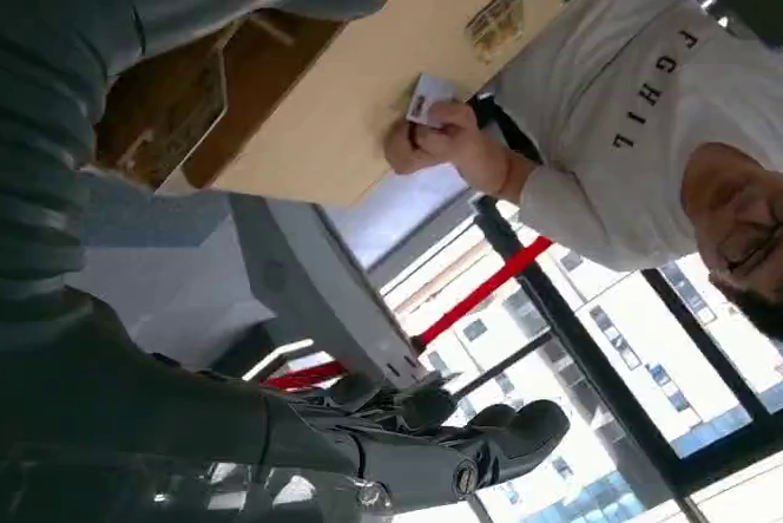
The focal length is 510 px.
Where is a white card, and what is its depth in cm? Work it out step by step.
Pixel: (434, 89)
Endpoints: (424, 124), (440, 79)
Size in pixels = sqrt((440 - 424)**2 + (124 - 79)**2) = 48 px
Actual size ~ 5.8 cm
Distance = focal length * actual size / size in pixels = 510 * 5.8 / 48 = 61.6 cm
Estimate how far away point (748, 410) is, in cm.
313.8
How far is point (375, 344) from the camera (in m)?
1.42
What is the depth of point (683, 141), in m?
0.74
